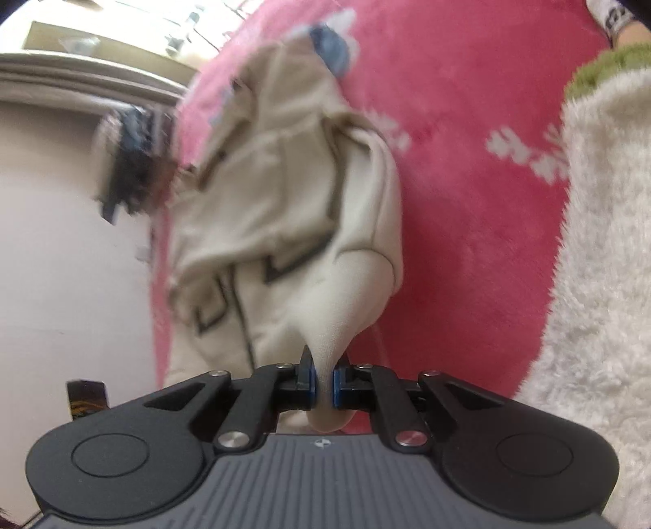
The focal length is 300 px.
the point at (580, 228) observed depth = 141 millimeters
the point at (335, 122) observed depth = 249 millimeters
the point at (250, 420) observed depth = 64 millimeters
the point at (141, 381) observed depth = 1143 millimeters
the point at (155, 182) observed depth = 659 millimeters
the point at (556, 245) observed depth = 154 millimeters
